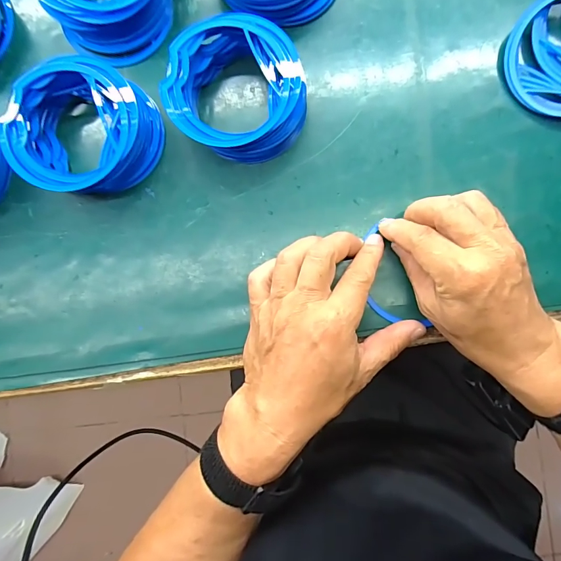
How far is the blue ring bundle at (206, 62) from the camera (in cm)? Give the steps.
Opposite edges: (232, 12), (232, 160)
Real size ≈ 11.5 cm
Size in the image = 160 - 12 = 148 px
Focal length ≈ 370 px
Distance = focal length × real size / size in the image = 370 × 11.5 / 148 = 28.8 cm
